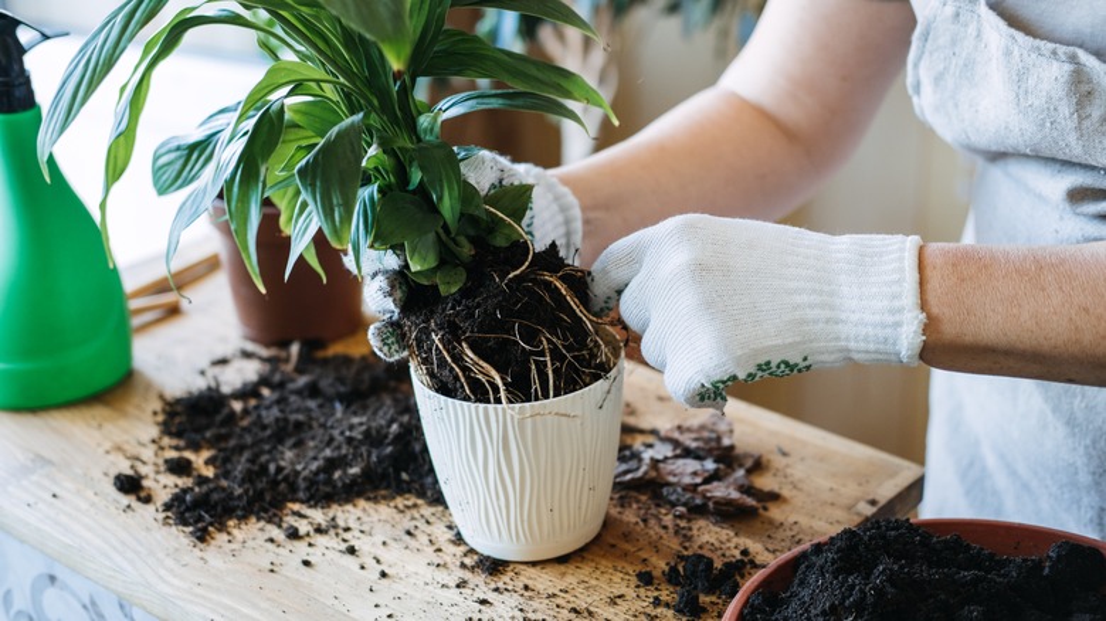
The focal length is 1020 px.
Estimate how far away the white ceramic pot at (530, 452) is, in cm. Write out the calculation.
Opposite edges: (417, 410), (623, 410)
True size ≈ 17.8 cm
Apparent size = 623 − 417 = 206 px
Depth = focal length × true size ÷ apparent size = 1020 × 17.8 ÷ 206 = 88.1 cm
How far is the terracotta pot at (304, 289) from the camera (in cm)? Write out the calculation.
Opposite edges: (227, 282), (359, 282)
True size ≈ 16.9 cm
Apparent size = 359 − 227 = 132 px
Depth = focal length × true size ÷ apparent size = 1020 × 16.9 ÷ 132 = 130.6 cm
